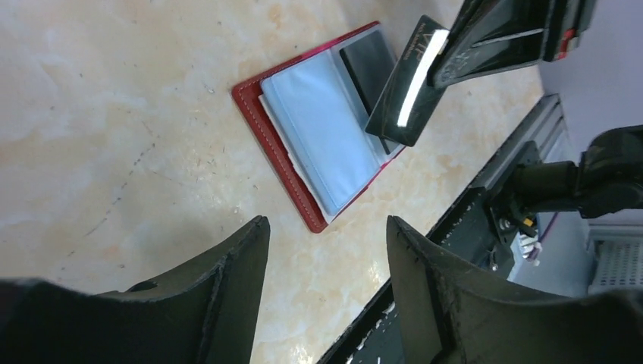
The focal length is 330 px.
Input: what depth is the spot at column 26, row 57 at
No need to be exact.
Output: About 5 inches.
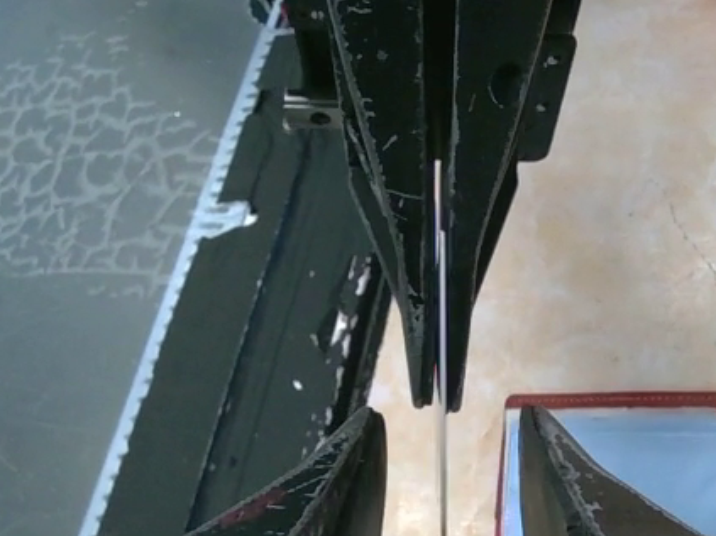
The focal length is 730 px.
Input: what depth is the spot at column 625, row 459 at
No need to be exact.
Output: About 11 inches.
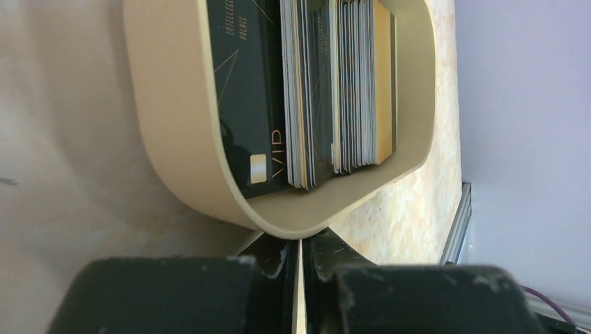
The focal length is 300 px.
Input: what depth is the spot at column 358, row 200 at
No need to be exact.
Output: About 5 inches.
